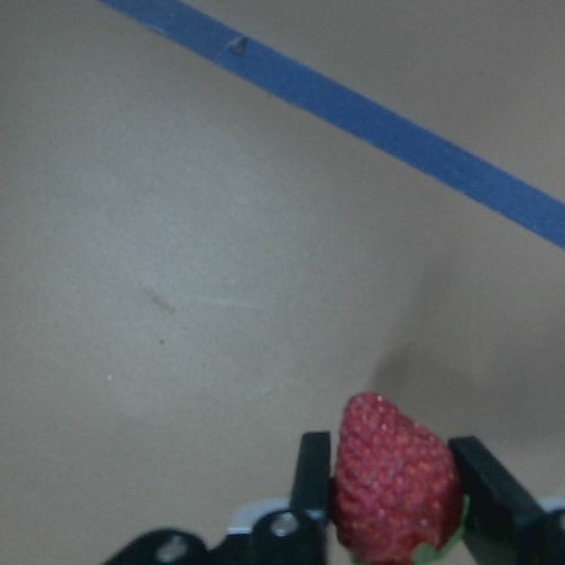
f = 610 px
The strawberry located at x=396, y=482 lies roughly 4 cm from the fingertips.
